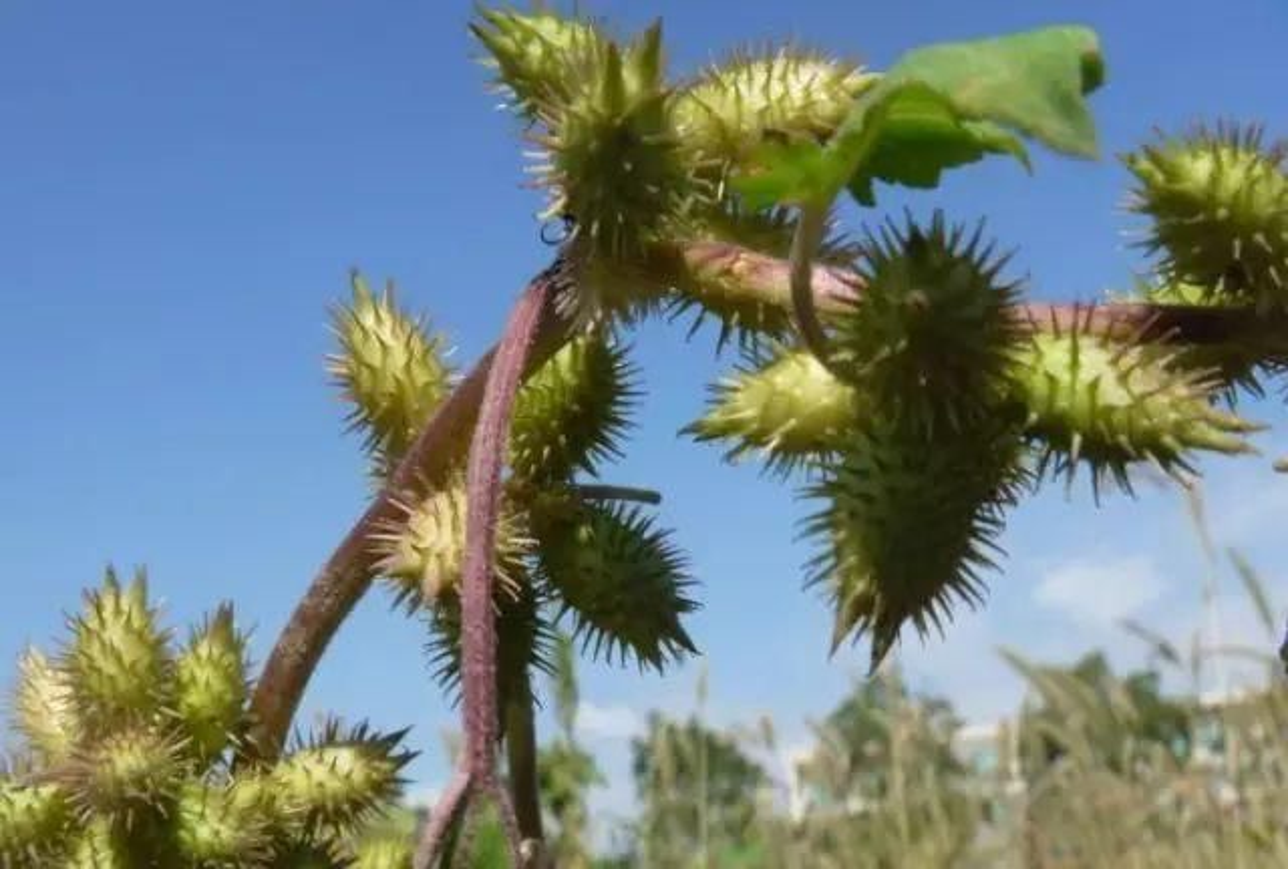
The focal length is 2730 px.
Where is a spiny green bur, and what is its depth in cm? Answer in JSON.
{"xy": [910, 526], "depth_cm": 20.8}
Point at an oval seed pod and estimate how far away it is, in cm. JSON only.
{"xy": [616, 176], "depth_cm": 21.4}
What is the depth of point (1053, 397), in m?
0.207
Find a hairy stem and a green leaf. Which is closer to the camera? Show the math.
Hairy stem: at (361, 556), depth ~ 24.4 cm
Green leaf: at (944, 119), depth ~ 20.2 cm
Comparison: 20.2 < 24.4
Closer to the camera: green leaf
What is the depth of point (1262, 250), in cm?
21.3
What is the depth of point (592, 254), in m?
0.216
